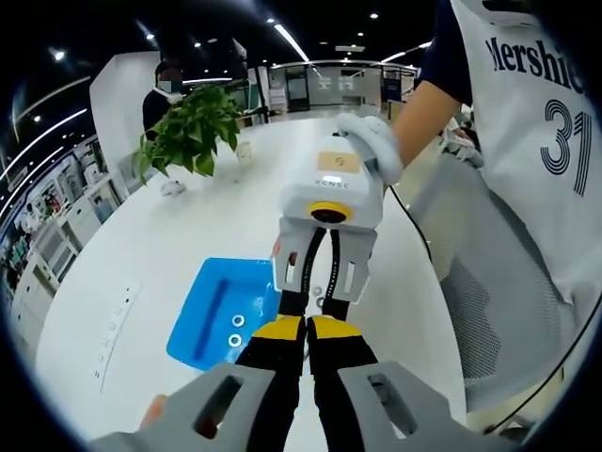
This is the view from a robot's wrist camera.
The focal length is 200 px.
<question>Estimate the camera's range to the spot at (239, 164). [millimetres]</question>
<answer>The depth is 761 millimetres.</answer>
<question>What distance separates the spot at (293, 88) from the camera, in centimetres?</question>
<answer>519.2 centimetres or so.</answer>
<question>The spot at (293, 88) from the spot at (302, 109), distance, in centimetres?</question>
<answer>Close to 78.5 centimetres.</answer>
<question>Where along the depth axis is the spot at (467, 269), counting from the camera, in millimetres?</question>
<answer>The camera is 246 millimetres from the spot at (467, 269).</answer>
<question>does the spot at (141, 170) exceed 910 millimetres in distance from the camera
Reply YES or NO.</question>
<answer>NO</answer>
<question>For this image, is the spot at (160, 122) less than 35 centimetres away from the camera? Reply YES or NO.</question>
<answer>NO</answer>
